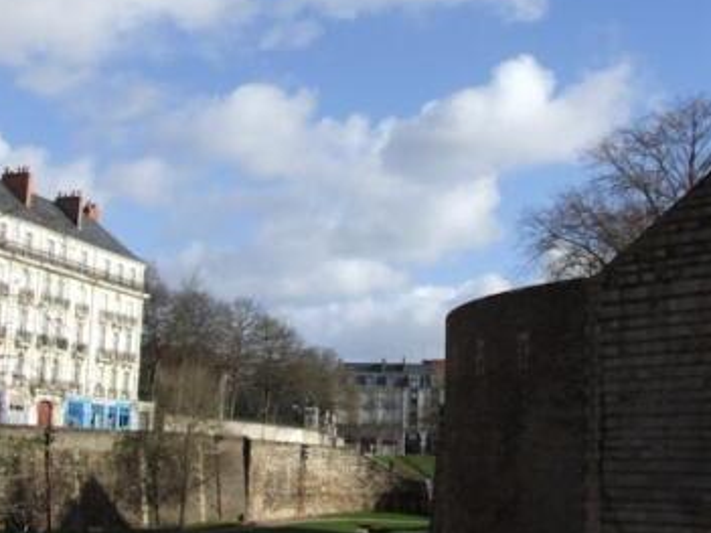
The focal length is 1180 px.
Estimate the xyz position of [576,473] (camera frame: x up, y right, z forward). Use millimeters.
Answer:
(-2353, 2520, 13605)

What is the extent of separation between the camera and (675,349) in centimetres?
1224

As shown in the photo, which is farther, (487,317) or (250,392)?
(250,392)

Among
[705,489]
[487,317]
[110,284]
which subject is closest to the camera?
[705,489]

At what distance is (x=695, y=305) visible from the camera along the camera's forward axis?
12.1 metres

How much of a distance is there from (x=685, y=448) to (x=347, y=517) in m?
40.8

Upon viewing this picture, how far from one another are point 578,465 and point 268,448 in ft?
121

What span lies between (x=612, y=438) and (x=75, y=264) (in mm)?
45679

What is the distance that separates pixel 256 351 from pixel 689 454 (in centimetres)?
6435

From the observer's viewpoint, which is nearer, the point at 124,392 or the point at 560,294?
the point at 560,294

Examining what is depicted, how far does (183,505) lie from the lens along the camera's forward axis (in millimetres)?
42699

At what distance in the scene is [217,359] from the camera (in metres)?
69.3

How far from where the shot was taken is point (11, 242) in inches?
1981

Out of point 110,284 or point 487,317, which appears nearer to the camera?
point 487,317

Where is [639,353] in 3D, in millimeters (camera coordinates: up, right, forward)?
(-929, 3030, 12674)

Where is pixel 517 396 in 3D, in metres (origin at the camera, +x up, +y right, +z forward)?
(-1.66, 2.08, 15.26)

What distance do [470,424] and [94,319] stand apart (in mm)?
42511

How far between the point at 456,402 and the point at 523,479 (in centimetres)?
333

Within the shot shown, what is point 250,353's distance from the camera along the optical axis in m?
74.7

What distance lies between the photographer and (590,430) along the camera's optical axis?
1334 centimetres

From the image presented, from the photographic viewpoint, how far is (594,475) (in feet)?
43.1

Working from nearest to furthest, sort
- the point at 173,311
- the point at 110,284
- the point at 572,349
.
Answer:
the point at 572,349
the point at 110,284
the point at 173,311

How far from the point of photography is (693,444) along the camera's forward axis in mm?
11910
